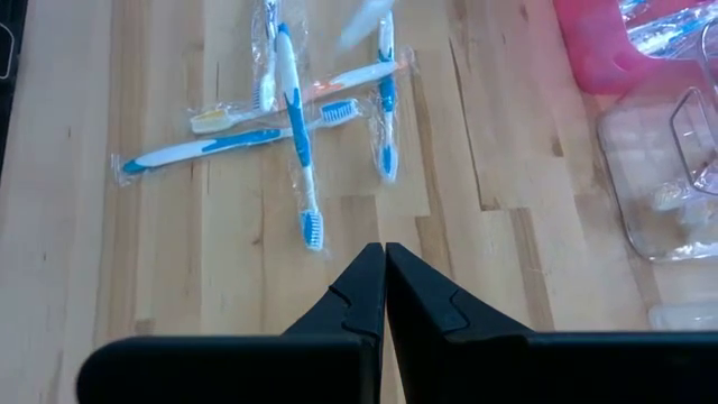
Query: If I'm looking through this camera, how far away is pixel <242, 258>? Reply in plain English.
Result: From the viewpoint of this photo, pixel <242, 258> is 27.0 centimetres away.
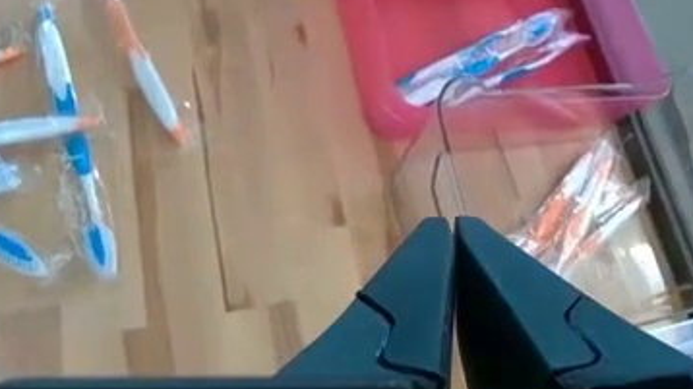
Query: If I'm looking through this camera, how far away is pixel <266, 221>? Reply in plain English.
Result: From the viewpoint of this photo, pixel <266, 221> is 41.8 centimetres away.
